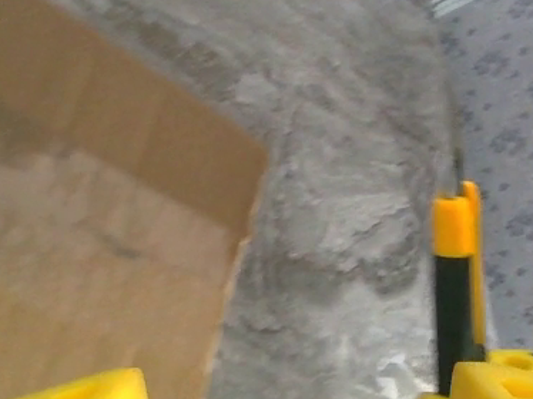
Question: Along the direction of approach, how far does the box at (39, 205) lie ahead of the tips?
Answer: Approximately 2.8 inches.

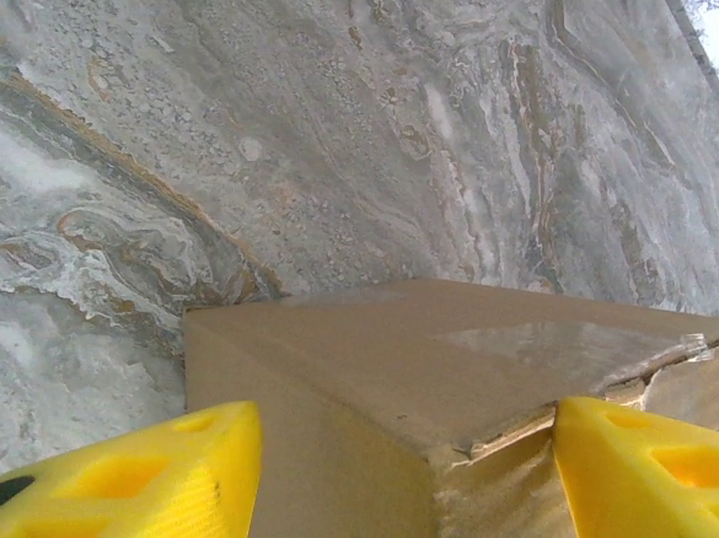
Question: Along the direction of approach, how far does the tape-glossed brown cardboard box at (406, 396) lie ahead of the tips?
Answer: Approximately 0.5 inches.

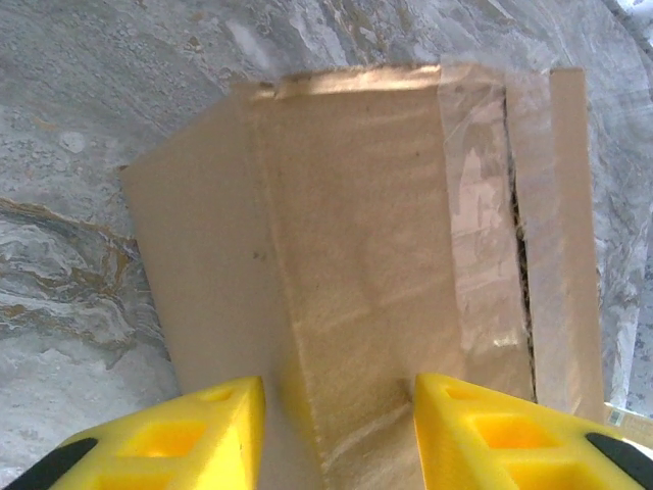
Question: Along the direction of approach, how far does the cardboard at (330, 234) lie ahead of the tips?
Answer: Approximately 0.4 inches.

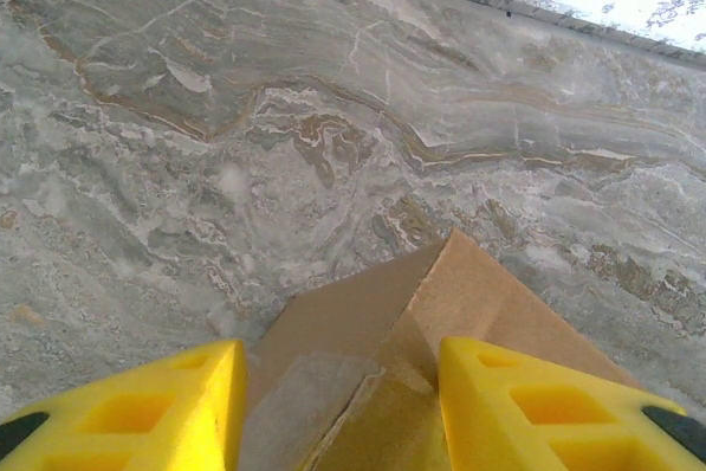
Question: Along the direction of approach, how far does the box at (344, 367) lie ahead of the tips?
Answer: Approximately 0.4 inches.

